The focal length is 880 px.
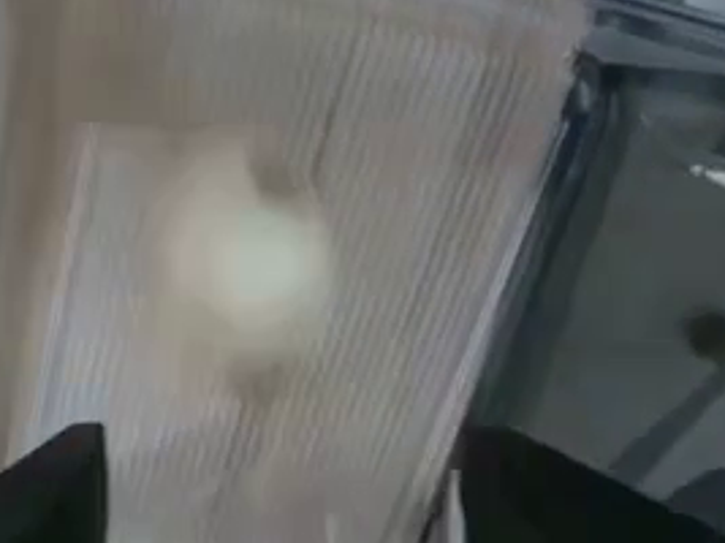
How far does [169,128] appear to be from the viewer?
0.725ft

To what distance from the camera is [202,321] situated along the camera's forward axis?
0.242 m

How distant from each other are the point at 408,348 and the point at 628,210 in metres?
0.069

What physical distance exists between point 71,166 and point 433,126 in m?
0.093

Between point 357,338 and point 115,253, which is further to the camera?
point 357,338

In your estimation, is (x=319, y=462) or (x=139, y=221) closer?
(x=139, y=221)

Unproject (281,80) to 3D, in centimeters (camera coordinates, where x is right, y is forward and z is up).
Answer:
(-2.1, 22.3, 4.8)

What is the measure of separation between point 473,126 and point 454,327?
5.7 centimetres

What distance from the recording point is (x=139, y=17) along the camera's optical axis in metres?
0.211

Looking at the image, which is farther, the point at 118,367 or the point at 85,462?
the point at 118,367

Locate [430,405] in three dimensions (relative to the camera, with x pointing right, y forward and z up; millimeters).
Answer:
(19, 266, -40)

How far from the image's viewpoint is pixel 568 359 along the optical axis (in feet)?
0.874

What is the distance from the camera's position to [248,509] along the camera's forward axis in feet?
0.882

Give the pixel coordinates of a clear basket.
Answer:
(414, 226)

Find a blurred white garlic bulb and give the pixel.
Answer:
(251, 267)

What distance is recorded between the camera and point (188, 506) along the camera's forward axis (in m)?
0.265

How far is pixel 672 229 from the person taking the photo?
0.255m

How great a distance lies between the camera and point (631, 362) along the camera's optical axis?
26.9cm

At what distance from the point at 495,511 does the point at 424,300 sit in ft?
0.507
